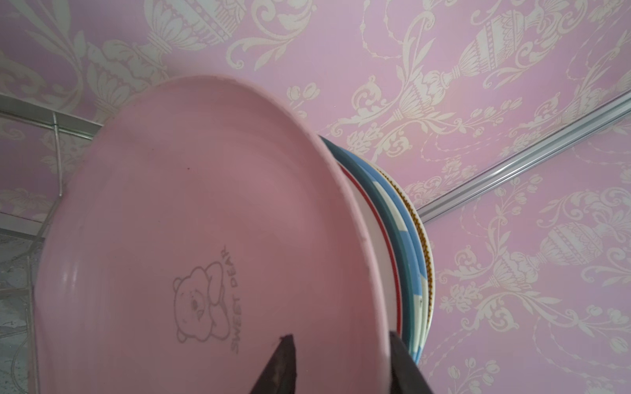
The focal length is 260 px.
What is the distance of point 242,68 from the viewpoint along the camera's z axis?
32.9cm

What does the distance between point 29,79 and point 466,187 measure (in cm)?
74.4

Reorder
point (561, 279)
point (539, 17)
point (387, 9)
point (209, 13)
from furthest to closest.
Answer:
point (561, 279), point (539, 17), point (387, 9), point (209, 13)

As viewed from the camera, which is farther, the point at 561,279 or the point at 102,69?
the point at 561,279

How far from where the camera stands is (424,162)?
1.760 ft

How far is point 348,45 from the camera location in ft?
1.093

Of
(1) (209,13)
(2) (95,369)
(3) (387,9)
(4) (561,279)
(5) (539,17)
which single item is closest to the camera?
(2) (95,369)

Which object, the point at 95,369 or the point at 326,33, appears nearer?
the point at 95,369

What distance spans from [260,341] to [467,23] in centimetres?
42.1

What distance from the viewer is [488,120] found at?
1.580ft

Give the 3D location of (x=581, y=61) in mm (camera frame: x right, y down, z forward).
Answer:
(464, -220, 423)

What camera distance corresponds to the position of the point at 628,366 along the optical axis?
0.397 m

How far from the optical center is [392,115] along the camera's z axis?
16.86 inches

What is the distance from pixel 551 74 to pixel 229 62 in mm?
527

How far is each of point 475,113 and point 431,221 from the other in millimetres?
294

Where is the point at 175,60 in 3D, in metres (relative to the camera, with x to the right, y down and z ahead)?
(-0.154, -0.142, 0.309)

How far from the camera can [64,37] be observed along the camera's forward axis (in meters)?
0.276

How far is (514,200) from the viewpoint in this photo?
1.899ft

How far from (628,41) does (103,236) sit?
0.755m

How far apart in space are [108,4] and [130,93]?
8.6 centimetres

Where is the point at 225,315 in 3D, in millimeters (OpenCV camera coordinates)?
(-43, 54, 134)

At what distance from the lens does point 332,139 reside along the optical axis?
43.9 cm

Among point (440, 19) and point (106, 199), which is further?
point (440, 19)
